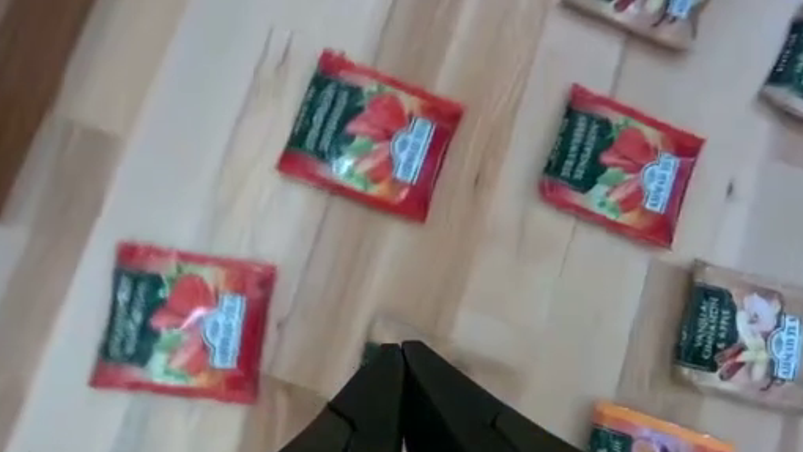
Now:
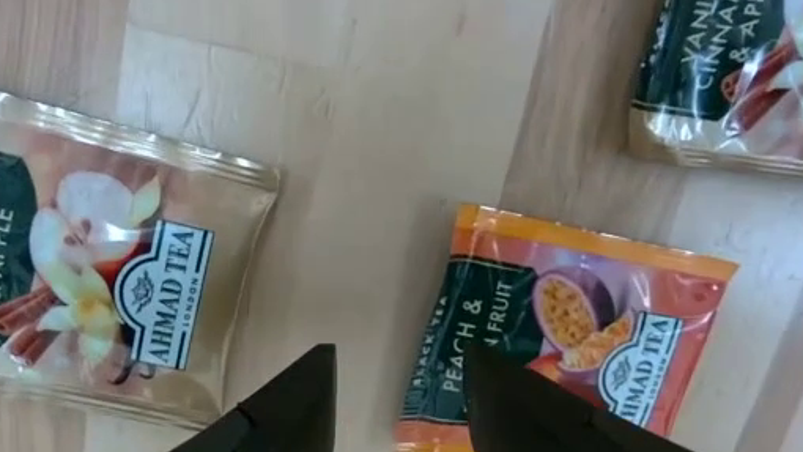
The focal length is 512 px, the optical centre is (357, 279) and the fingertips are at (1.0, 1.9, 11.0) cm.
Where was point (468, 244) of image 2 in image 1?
[602, 420]
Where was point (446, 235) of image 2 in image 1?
[591, 414]
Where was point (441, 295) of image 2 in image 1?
[588, 443]
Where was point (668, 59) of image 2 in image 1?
[688, 344]
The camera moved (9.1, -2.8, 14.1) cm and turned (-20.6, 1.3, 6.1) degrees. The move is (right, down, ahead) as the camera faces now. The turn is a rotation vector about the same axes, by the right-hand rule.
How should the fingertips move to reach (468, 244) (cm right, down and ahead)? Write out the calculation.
Match in image 1: (602, 420)
Lens distortion: small
Corrected for the turn = (602, 420) rotated by (20.6, -1.3, -6.1) degrees = (586, 207)
Disparity in x = 586 - 468 = 118 px
Pixels from centre = 586 - 357 = 229 px
Depth = (focal length * move right - pixels from centre * move ahead) / disparity = (512 * 9.1 - 229 * 14.1) / 118 = (4659.2 - 3228.9) / 118 = 1430.3 / 118 = 12.1 cm
Right of the camera = (x - centre x) * depth / focal length = (468 - 357) * 12.1 / 512 = 2.6 cm
Down from the camera = (y - centre y) * depth / focal length = (244 - 279) * 12.1 / 512 = -0.8 cm
From the fingertips = (right, down, depth) - fingertips = (2.6, -0.8, 12.1) - (1.0, 1.9, 11.0) = (1.6, -2.7, 1.1) cm
Between the fingers? no
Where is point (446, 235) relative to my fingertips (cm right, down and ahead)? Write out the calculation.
Match in image 1: (591, 414)
Lens distortion: small
Corrected for the turn = (591, 414) rotated by (20.6, -1.3, -6.1) degrees = (575, 202)
Disparity in x = 575 - 446 = 129 px
Pixels from centre = 575 - 357 = 218 px
Depth = (focal length * move right - pixels from centre * move ahead) / disparity = (512 * 9.1 - 218 * 14.1) / 129 = (4659.2 - 3073.8) / 129 = 1585.4 / 129 = 12.3 cm
Right of the camera = (x - centre x) * depth / focal length = (446 - 357) * 12.3 / 512 = 2.1 cm
Down from the camera = (y - centre y) * depth / focal length = (235 - 279) * 12.3 / 512 = -1.1 cm
From the fingertips = (right, down, depth) - fingertips = (2.1, -1.1, 12.3) - (1.0, 1.9, 11.0) = (1.1, -3.0, 1.3) cm
Between the fingers? no
